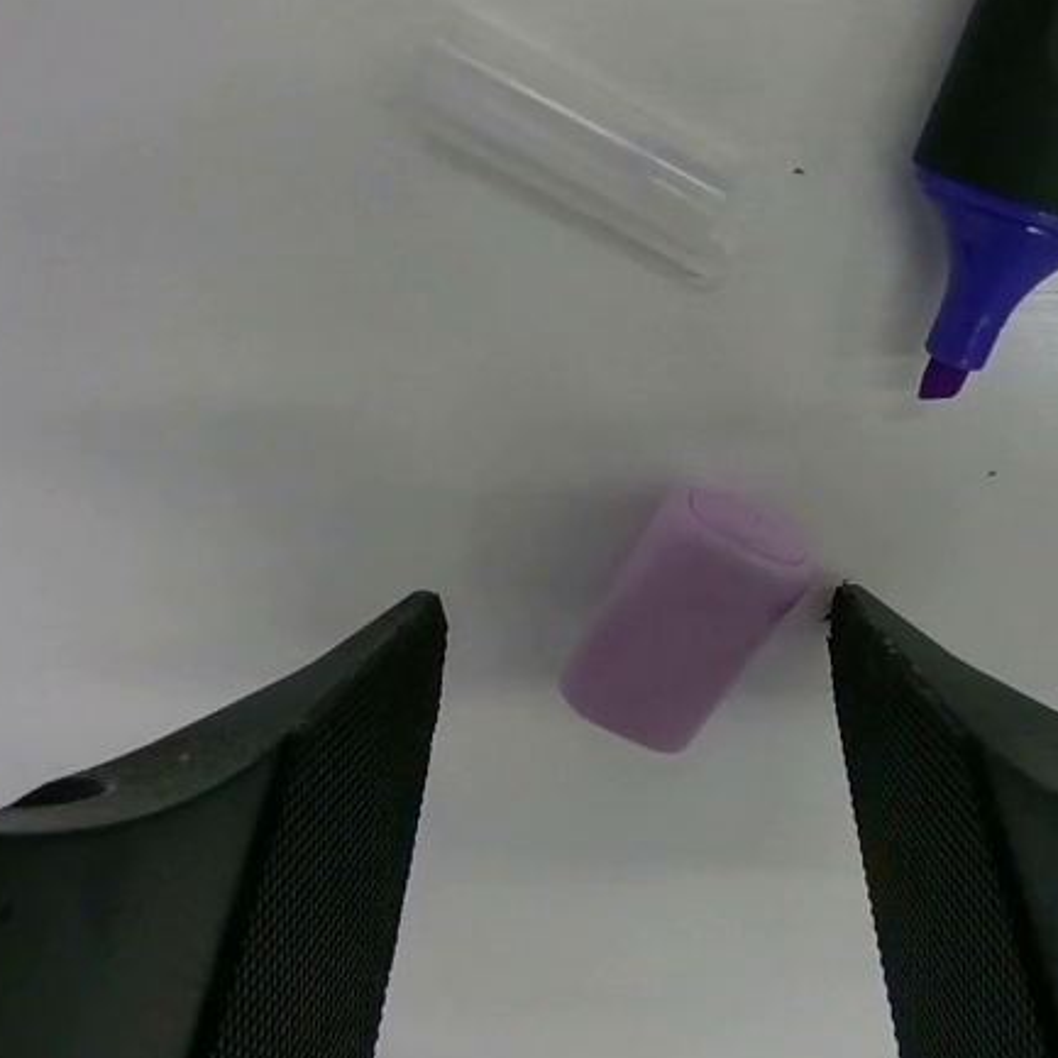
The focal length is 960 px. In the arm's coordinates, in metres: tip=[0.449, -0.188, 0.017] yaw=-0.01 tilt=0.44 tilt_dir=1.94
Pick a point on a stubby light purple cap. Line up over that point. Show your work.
Stubby light purple cap: at (717, 568)
Spot straight below the gripper: (630, 612)
Gap right in the picture ≈ 0.014 m
Gap up in the picture ≈ 0.014 m
Picture right, in the arm's axes = (cos(yaw), sin(yaw)) = (cos(-0.01), sin(-0.01)) = (1.000, -0.010)
Picture up, in the arm's axes = (-sin(yaw), cos(yaw)) = (0.010, 1.000)
Move = gap right · picture right + gap up · picture up = 0.014 · (1.000, -0.010) + 0.014 · (0.010, 1.000) = (0.014, 0.014) m
New position = tip + move = (0.449, -0.188) + (0.014, 0.014) = (0.463, -0.174) m
Length of the move = √(0.014² + 0.014²) = 0.01980 m
Lined up already (within 0.02 m)? 0.01980 < 0.02, so yes
